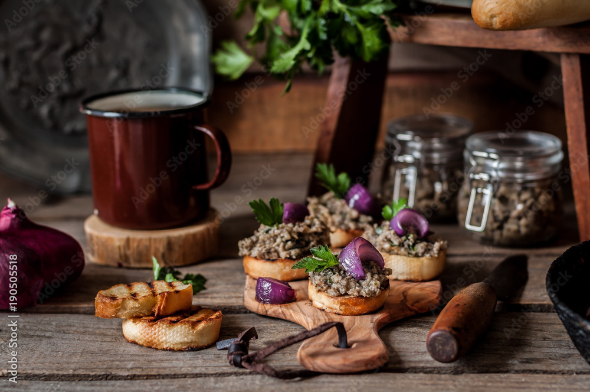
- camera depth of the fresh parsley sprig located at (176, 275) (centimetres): 72.2
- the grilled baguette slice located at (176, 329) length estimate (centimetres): 6.9
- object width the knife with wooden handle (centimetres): 3.0
